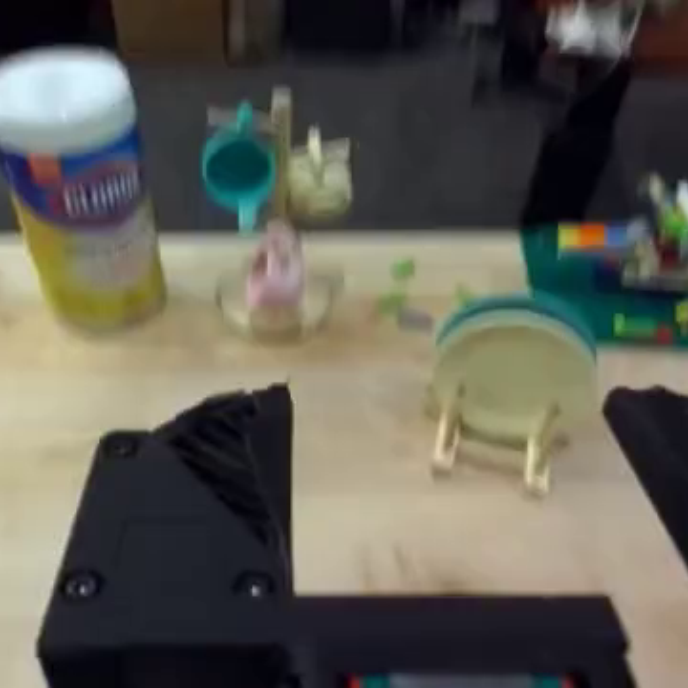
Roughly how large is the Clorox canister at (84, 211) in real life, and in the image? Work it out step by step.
Physical size ≈ 22.7 cm
Edges: (44, 51), (113, 327)
Size in the image = √((113 − 44)² + (327 − 51)²) = 284 px
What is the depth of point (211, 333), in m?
0.63
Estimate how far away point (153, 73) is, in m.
3.08
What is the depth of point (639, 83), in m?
2.93
